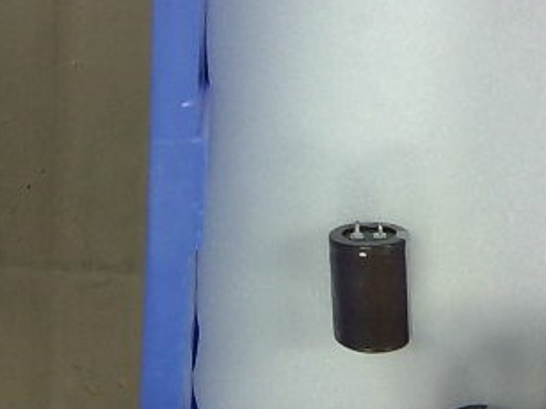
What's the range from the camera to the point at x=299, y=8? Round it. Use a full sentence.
The camera depth at the point at x=299, y=8 is 30 centimeters.
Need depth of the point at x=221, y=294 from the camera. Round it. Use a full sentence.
From where the picture was taken, the point at x=221, y=294 is about 33 centimeters away.
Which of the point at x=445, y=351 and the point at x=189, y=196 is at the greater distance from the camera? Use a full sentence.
Of the point at x=445, y=351 and the point at x=189, y=196, the one with the larger depth is the point at x=445, y=351.
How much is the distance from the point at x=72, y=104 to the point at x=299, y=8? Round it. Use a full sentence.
The real-world distance between the point at x=72, y=104 and the point at x=299, y=8 is approximately 10 centimeters.
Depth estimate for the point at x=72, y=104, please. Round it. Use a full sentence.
The point at x=72, y=104 lies at roughly 33 centimeters from the camera.
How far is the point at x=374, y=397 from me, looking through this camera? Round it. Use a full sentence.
The estimated depth of the point at x=374, y=397 from the camera is 35 centimeters.
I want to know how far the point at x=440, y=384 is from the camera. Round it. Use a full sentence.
The point at x=440, y=384 sits 35 centimeters from the camera.
